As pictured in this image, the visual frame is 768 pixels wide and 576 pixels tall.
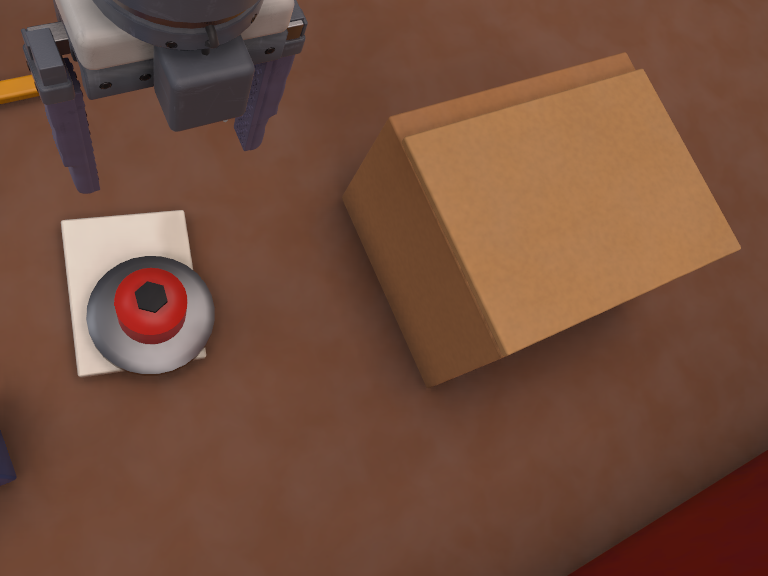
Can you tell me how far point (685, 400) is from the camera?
25.49 inches

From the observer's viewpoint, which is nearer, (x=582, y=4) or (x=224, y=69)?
(x=224, y=69)

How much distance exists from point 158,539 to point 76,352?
144 mm

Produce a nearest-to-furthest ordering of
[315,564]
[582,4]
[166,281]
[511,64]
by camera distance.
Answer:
[166,281]
[315,564]
[511,64]
[582,4]

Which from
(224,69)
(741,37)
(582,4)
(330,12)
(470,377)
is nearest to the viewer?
(224,69)

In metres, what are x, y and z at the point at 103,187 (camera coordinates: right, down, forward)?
(-0.219, -0.079, 0.544)

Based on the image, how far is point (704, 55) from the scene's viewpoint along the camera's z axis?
30.84 inches

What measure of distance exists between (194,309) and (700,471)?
1.534 feet

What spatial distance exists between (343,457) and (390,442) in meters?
0.040

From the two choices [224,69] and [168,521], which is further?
[168,521]

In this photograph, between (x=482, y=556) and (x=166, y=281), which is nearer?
(x=166, y=281)

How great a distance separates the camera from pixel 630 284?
48.2 centimetres

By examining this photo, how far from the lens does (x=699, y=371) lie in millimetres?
661

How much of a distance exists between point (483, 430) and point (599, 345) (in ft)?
0.471

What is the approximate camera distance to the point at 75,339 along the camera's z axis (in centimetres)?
50.0

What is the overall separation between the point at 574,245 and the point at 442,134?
11.8cm

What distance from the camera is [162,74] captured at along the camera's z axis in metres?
0.252

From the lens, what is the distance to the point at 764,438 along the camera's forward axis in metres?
0.662

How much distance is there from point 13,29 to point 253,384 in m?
0.345

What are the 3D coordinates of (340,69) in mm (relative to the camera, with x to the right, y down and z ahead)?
(-40, -200, 638)

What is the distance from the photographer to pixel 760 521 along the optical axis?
0.495 meters

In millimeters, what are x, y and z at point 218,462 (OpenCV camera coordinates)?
(-122, 129, 513)

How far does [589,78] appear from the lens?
0.536 meters
